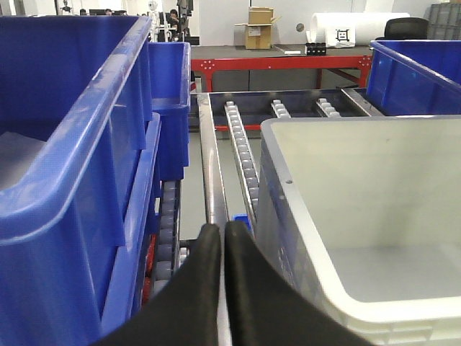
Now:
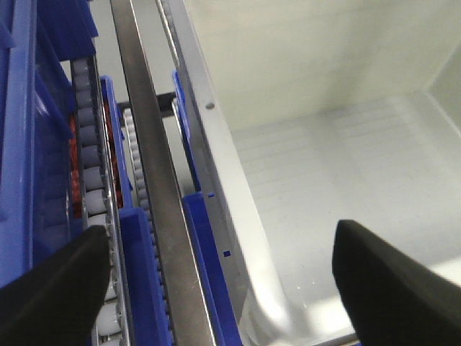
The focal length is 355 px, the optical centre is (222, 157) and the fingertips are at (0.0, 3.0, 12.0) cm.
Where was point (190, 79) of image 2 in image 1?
[275, 167]
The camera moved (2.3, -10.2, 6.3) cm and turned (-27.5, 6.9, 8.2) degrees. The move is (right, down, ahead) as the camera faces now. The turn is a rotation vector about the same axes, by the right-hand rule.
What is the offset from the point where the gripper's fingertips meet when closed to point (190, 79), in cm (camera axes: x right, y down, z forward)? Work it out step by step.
Match in image 1: (275, 167)
Lens distortion: small
With the camera's turn undone = (275, 167) rotated by (27.5, -6.9, -8.2) degrees = (222, -20)
Disparity in y = -20 - 79 = -99 px
Pixels from centre = -20 - 157 = -177 px
Depth = (focal length * move down - pixels from centre * move ahead) / disparity = (355 * (-10.2) - (-177) * 6.3) / (-99) = (-3621 - (-1115.1)) / (-99) = -2505.9 / (-99) = 25.3 cm
Right of the camera = (x - centre x) * depth / focal length = (190 - 222) * 25.3 / 355 = -2.3 cm
Down from the camera = (y - centre y) * depth / focal length = (79 - 157) * 25.3 / 355 = -5.6 cm
From the fingertips = (right, down, depth) - fingertips = (-2.3, -5.6, 25.3) - (0.0, 3.0, 12.0) = (-2.3, -8.6, 13.3) cm
If I closed now, would that point be between the fingertips? no
